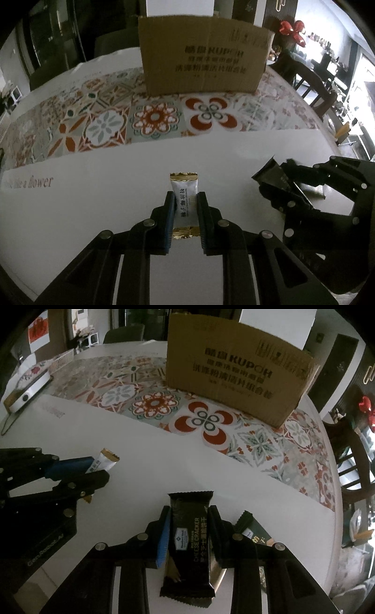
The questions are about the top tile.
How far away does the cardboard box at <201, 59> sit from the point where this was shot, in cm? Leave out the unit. 19.4
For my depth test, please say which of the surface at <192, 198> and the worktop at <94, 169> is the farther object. worktop at <94, 169>
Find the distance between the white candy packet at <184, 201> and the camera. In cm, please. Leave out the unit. 11.7
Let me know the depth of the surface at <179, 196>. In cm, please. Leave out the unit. 11.7
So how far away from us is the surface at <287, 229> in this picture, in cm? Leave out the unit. 7.6
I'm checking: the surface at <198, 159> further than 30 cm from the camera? No
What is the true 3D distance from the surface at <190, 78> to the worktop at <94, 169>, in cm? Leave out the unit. 21.4
